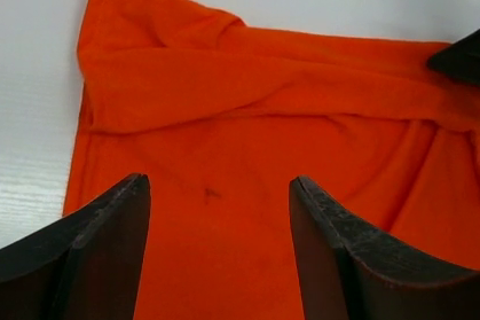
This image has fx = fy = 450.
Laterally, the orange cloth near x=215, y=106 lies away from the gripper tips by 1 cm to the left.
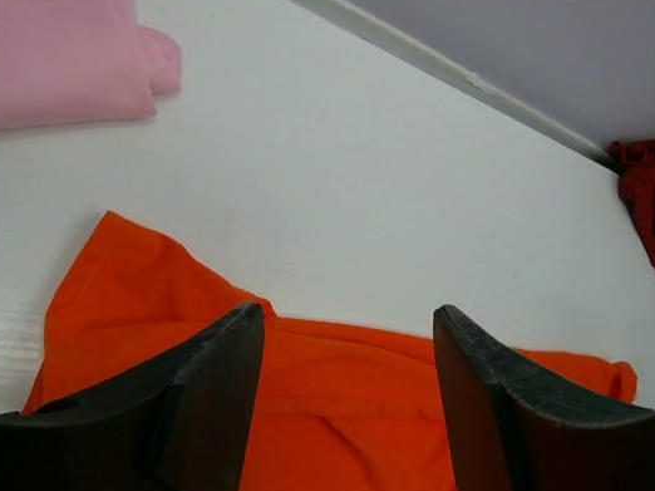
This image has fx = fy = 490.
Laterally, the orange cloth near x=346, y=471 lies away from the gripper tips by 1 cm to the left.
